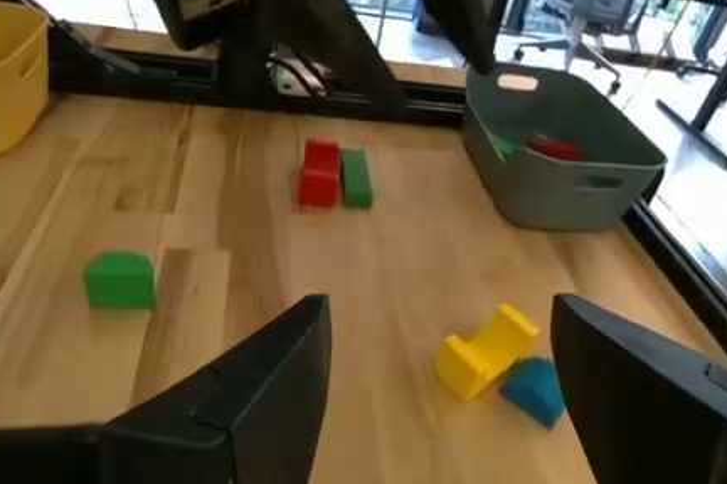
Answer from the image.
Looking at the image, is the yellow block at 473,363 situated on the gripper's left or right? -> Right
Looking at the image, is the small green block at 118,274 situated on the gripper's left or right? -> Left
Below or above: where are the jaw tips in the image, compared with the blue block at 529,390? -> Above
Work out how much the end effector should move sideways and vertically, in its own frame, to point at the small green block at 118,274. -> 17.2 cm to the left; 8.4 cm down
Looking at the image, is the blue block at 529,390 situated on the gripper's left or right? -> Right
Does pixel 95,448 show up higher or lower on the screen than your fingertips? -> Lower
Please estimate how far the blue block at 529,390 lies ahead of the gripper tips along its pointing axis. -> 17.3 cm
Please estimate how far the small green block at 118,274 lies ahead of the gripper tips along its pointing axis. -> 19.0 cm
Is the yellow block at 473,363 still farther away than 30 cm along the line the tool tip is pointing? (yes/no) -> No
